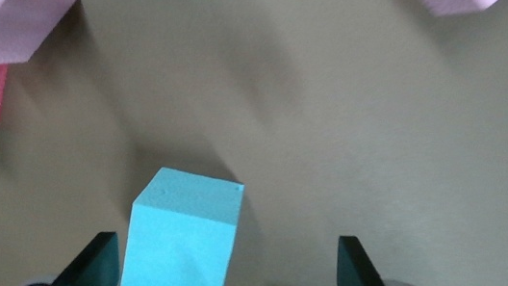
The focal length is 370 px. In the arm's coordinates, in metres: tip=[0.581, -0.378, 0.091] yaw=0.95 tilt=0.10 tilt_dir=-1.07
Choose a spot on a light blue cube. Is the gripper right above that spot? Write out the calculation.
Light blue cube: pixel (184, 221)
Spot straight below the gripper: (243, 180)
Gap right in the picture ≈ -0.028 m
Gap up in the picture ≈ -0.003 m
Picture right, in the arm's axes = (cos(yaw), sin(yaw)) = (cos(0.95), sin(0.95)) = (0.582, 0.813)
Picture up, in the arm's axes = (-sin(yaw), cos(yaw)) = (-0.813, 0.582)
Move = gap right × picture right + gap up × picture up = -0.028 × (0.582, 0.813) + (-0.003) × (-0.813, 0.582) = (-0.014, -0.025) m
Target = tip + move = (0.581, -0.378) + (-0.014, -0.025) = (0.567, -0.403) m
Length of the move = √((-0.014)² + (-0.025)²) = 0.029 m
Lined up (within 0.02 m)? 0.029 ≥ 0.02, so no
